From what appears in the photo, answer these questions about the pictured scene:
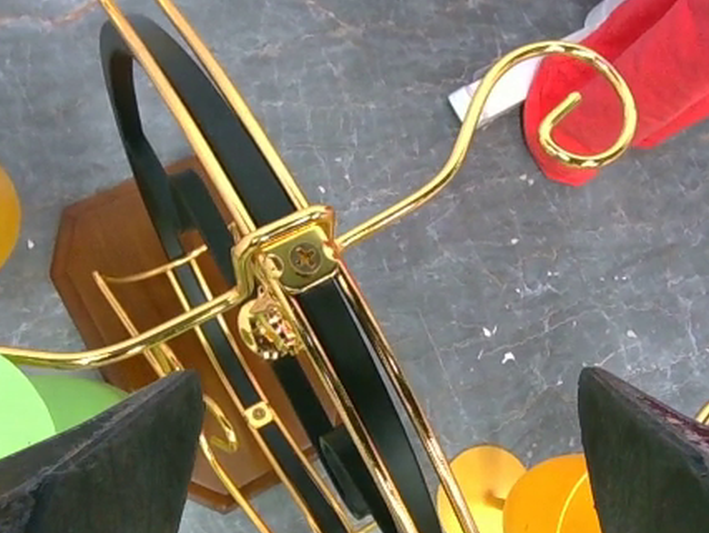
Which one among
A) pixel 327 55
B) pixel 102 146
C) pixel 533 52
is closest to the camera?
pixel 533 52

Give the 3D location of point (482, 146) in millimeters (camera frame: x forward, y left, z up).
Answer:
(505, -100, 93)

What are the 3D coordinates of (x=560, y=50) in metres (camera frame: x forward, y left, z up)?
(0.215, -0.069, 0.072)

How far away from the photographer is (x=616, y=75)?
212 mm

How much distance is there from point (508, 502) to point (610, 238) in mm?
262

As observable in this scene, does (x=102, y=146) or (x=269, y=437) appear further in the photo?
(x=102, y=146)

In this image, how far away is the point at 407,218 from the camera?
18.84 inches

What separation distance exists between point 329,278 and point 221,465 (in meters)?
0.28

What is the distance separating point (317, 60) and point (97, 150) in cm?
16.8

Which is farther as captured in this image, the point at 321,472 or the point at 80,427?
the point at 321,472

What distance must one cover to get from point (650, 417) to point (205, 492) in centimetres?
34.8

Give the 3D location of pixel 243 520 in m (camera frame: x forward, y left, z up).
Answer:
(0.410, 0.071, -0.162)

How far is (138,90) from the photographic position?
17.84 inches

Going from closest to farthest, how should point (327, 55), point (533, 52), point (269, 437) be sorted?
point (533, 52) < point (269, 437) < point (327, 55)

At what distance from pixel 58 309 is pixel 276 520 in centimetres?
19.1

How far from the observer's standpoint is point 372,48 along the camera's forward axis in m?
0.50

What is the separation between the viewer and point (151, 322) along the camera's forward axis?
412 millimetres

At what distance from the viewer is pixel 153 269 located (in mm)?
383

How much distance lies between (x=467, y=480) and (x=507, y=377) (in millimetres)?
81

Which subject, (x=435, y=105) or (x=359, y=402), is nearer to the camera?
(x=359, y=402)

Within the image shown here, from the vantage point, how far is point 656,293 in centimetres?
51.6

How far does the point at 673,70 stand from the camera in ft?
1.14

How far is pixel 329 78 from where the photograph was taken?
487mm
